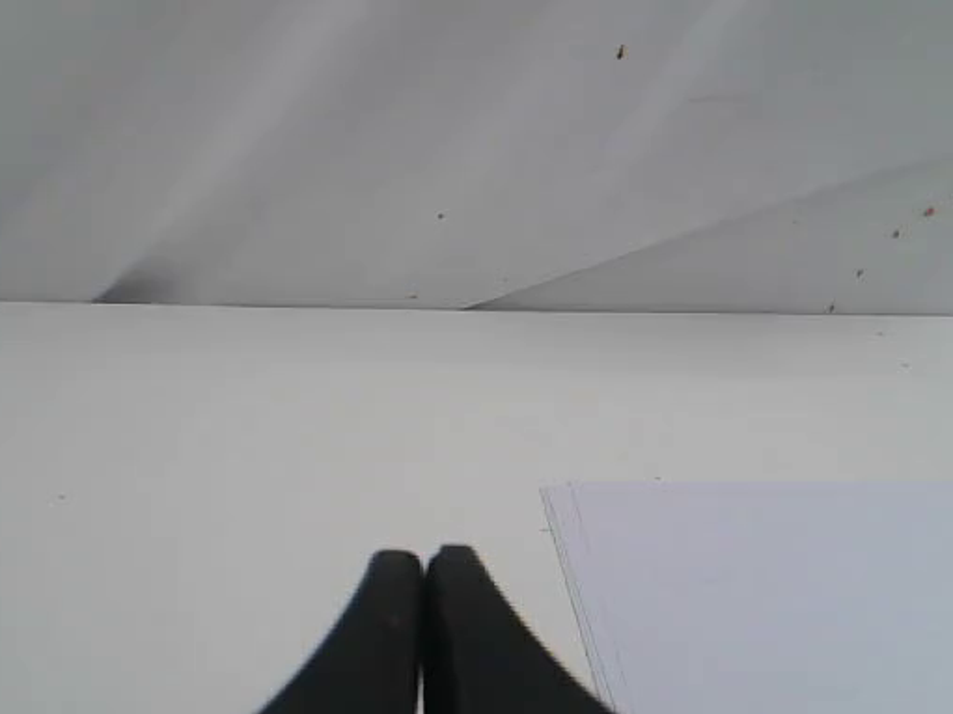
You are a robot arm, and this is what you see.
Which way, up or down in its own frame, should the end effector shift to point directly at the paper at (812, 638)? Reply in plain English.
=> Move the gripper down.
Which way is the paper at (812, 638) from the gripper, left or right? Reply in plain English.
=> The answer is right.
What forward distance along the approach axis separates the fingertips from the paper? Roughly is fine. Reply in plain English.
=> The paper is 0.24 m ahead.
